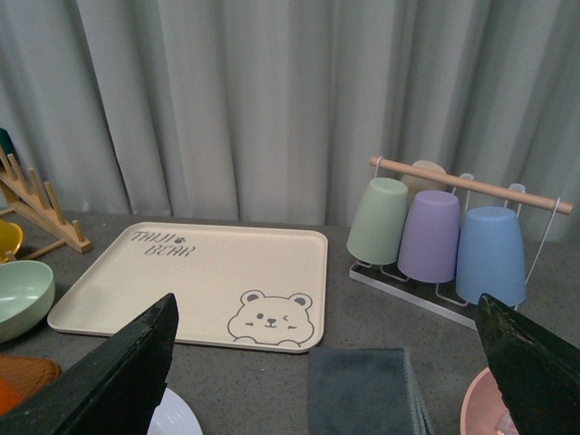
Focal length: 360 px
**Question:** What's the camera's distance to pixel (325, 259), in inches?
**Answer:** Approximately 23.4 in.

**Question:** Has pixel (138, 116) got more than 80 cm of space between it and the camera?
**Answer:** No.

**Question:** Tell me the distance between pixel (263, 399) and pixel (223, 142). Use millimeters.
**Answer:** Approximately 429 mm.

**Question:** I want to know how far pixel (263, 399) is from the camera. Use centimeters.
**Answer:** 38.8 cm.

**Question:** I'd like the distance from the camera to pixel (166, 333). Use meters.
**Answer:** Depth: 0.091 m.

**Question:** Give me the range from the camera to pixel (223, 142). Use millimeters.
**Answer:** I'd estimate 643 mm.

